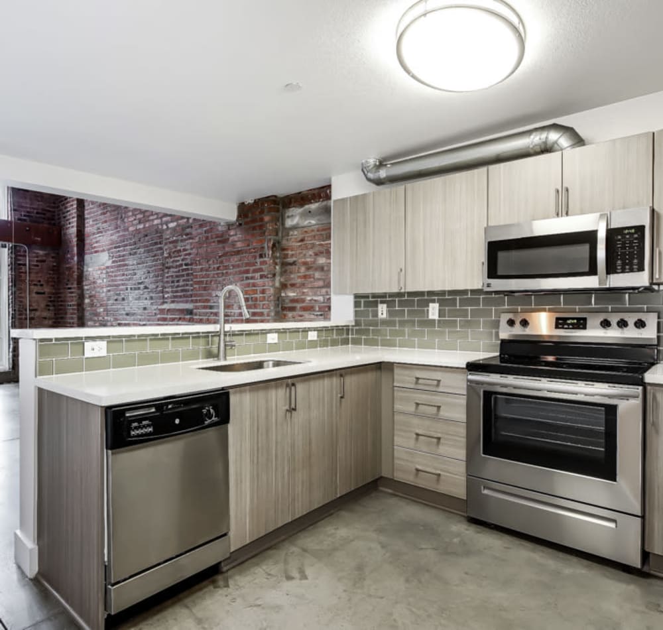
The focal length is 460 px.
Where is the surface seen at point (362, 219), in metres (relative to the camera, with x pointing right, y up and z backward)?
(0.24, 0.73, -3.50)

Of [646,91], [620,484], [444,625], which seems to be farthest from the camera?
[646,91]

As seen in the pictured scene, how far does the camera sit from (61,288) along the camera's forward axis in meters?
7.98

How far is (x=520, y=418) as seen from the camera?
246cm

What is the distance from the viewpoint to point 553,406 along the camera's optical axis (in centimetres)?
235

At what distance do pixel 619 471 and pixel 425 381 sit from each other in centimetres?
109

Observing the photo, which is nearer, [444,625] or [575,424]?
[444,625]

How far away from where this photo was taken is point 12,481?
10.9ft

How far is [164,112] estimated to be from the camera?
2.84 meters

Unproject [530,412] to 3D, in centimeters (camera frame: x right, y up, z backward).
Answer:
(105, -52, -243)

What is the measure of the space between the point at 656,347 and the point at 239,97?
271 centimetres

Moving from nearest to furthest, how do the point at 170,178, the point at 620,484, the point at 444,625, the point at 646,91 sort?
the point at 444,625
the point at 620,484
the point at 646,91
the point at 170,178

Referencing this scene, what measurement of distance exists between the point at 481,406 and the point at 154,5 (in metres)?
2.45

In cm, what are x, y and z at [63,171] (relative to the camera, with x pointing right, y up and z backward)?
(-233, 125, -398)

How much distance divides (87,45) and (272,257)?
2815 mm

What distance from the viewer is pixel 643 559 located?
2.13 meters

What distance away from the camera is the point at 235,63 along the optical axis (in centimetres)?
228

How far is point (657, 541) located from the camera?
82.1 inches

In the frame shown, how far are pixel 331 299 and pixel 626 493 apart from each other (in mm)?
2654

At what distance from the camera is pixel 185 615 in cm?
184

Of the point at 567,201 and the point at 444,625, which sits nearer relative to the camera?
the point at 444,625

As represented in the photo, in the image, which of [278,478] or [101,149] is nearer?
[278,478]

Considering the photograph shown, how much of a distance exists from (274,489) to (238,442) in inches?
15.0
